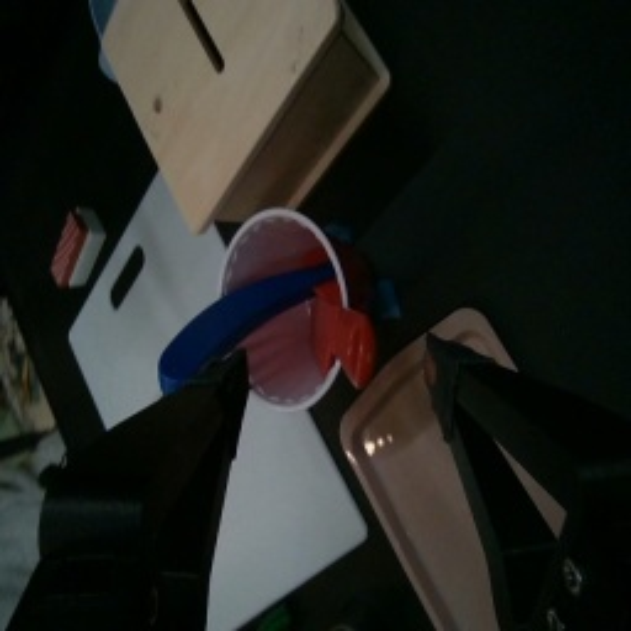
Measured in 3D, the distance from pixel x=198, y=168 to pixel x=107, y=346 is 0.307 m.
The actual distance between pixel x=16, y=299 and pixel x=109, y=306 is close to 0.214 m.
The distance from pixel x=191, y=141 to pixel x=462, y=60 is 0.207 m.
The camera sees pixel x=109, y=306 at a depth of 0.481 m.
The picture puts pixel x=107, y=346 at a depth of 0.489 m.
Judging by eye, pixel x=191, y=141 is 0.269 m from the camera.
Ranking pixel x=16, y=299 and pixel x=198, y=168 by depth, the farther comes out as pixel x=16, y=299.
